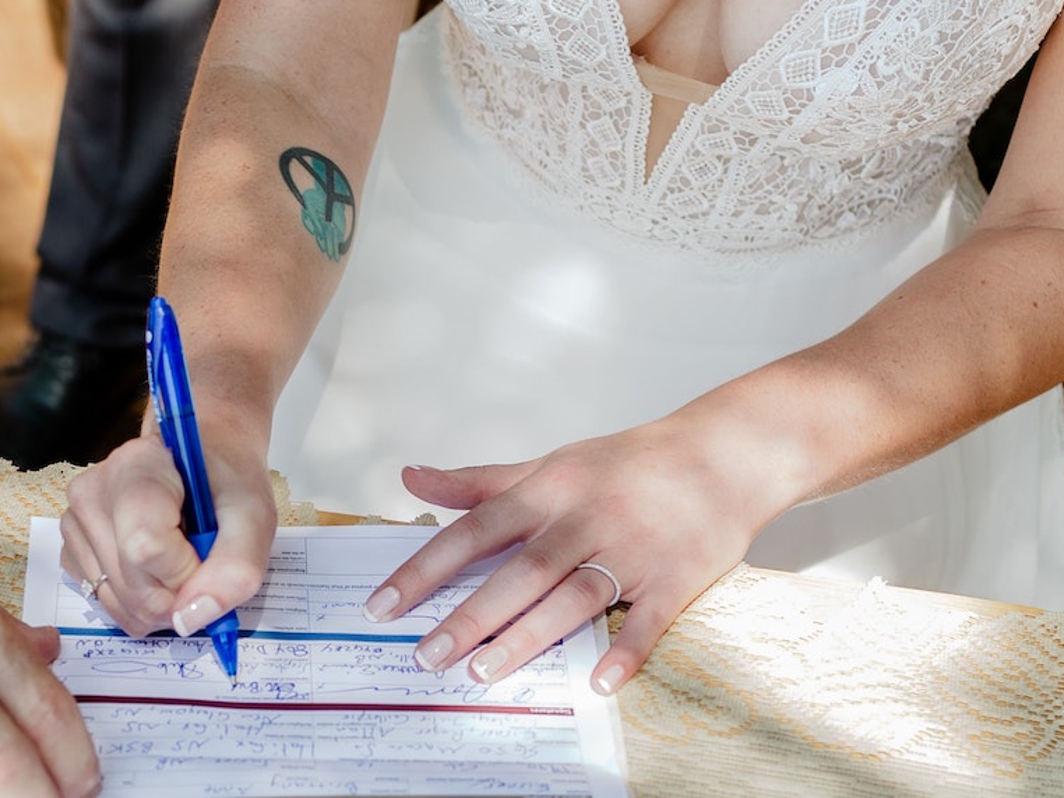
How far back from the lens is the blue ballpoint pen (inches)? 36.0
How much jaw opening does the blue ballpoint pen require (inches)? 0.4
